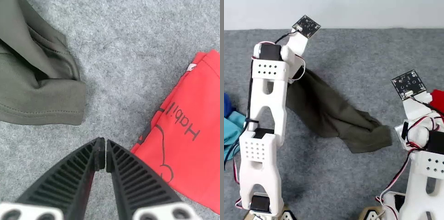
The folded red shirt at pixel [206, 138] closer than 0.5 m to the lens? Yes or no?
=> yes
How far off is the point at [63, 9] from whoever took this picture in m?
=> 0.237
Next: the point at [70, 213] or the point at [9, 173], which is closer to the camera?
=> point at [70, 213]
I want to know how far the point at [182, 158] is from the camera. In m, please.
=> 0.254
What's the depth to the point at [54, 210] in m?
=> 0.074
